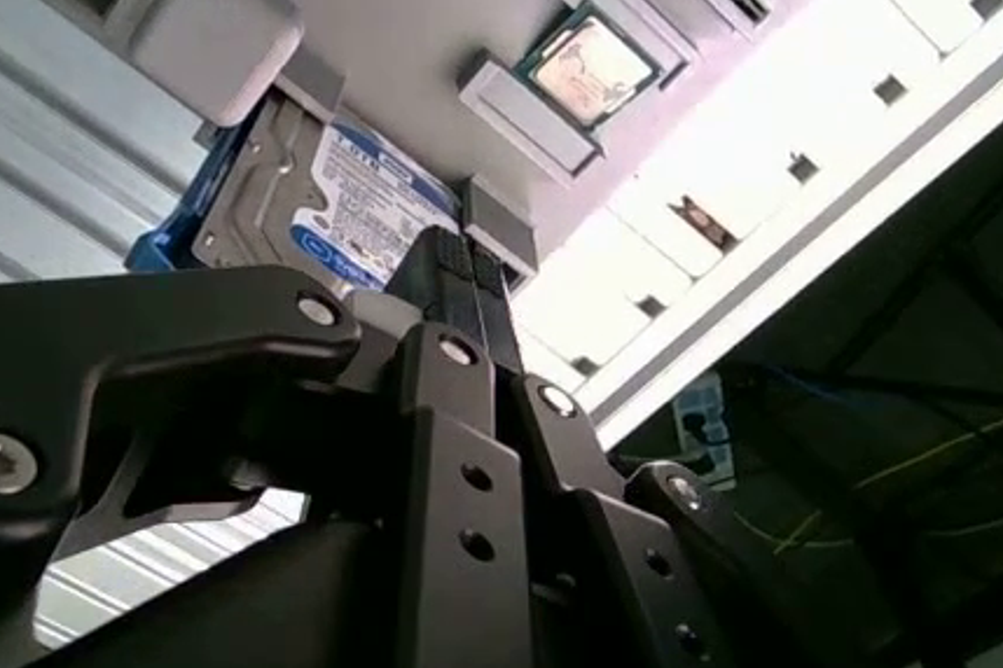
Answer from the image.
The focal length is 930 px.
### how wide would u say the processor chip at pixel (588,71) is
Looks like 3.4 centimetres.

